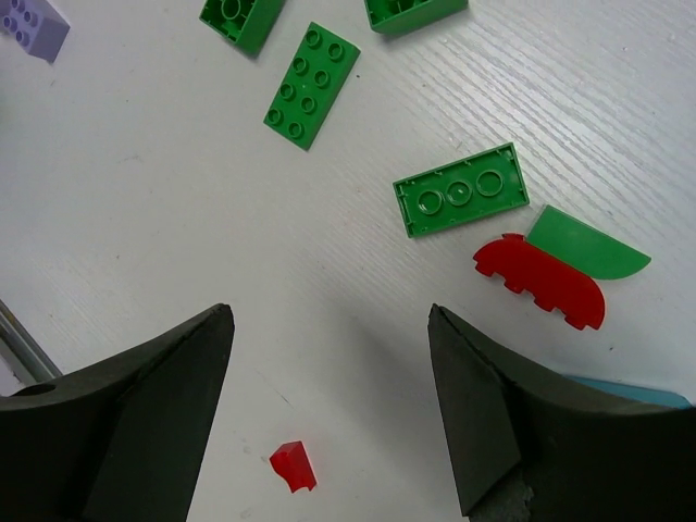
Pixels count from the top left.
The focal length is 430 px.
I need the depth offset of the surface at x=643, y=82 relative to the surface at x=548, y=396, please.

121 millimetres.

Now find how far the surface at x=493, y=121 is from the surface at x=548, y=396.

181 millimetres.

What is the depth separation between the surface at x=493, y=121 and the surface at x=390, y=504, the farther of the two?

53 millimetres.

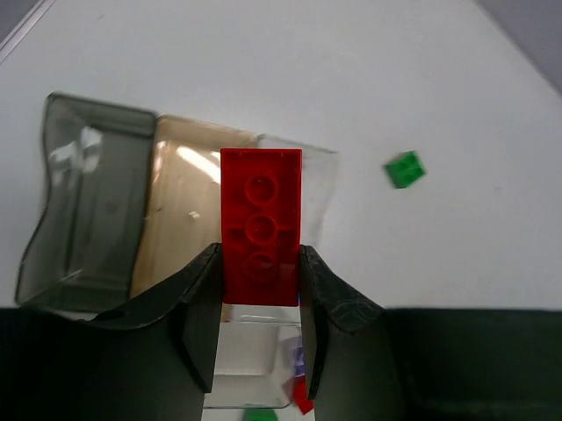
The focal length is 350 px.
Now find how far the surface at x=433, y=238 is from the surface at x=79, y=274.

388 millimetres.

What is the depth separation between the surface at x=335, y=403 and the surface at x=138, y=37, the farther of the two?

252 millimetres.

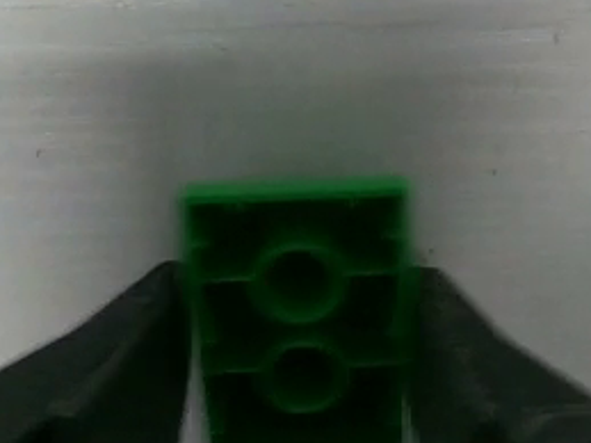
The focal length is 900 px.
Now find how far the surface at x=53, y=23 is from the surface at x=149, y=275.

40 millimetres.

